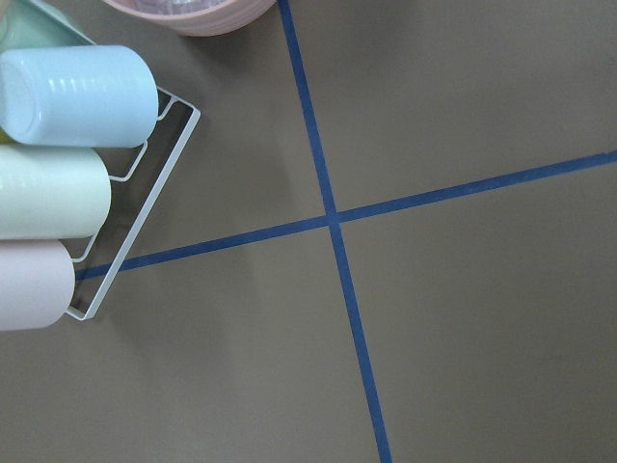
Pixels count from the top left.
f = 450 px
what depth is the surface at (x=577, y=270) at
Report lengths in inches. 14.6
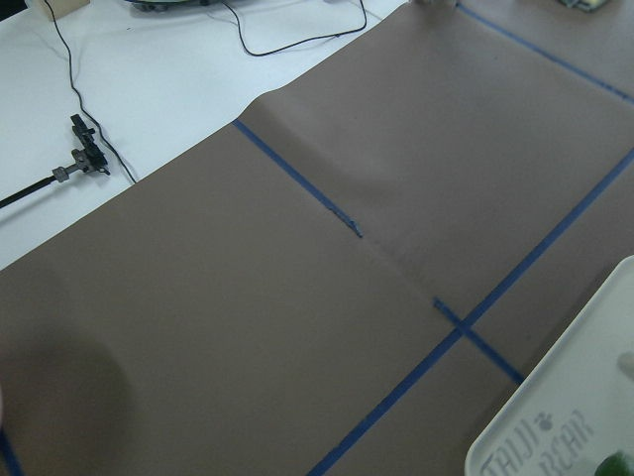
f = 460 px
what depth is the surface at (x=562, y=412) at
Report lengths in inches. 16.5
